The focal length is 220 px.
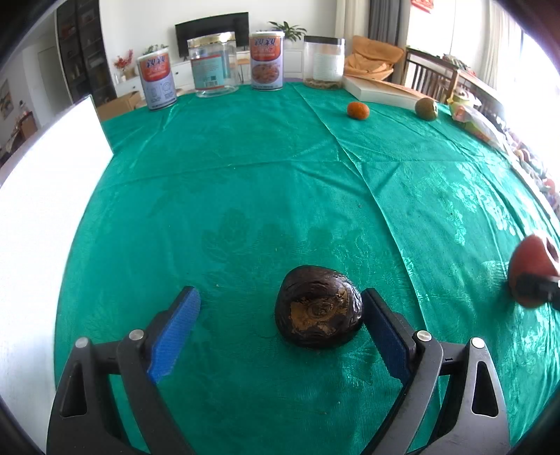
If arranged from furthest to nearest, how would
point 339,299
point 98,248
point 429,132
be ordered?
point 429,132 > point 98,248 > point 339,299

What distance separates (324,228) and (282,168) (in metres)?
0.072

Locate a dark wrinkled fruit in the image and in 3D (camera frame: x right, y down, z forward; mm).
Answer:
(319, 312), at (18, 35, 88)

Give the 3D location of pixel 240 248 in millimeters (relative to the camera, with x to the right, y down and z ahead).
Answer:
(-23, 11, 135)

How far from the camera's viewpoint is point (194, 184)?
17.4 cm

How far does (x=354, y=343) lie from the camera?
0.098 metres

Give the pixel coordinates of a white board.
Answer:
[42,210]

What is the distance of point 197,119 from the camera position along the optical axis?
26.3cm

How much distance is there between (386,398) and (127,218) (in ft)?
0.733

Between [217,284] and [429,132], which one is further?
[429,132]

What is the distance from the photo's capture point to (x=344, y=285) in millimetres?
92

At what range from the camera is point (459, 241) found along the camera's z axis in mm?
135

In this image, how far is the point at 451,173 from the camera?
0.638 feet

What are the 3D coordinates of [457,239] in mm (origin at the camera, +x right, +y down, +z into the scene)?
(153, 7, 136)

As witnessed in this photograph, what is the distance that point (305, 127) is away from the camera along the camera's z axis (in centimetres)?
23.5

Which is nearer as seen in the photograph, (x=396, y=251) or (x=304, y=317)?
(x=304, y=317)

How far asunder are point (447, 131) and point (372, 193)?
0.313 m

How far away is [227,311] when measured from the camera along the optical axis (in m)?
0.111

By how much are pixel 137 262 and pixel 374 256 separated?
16.1cm
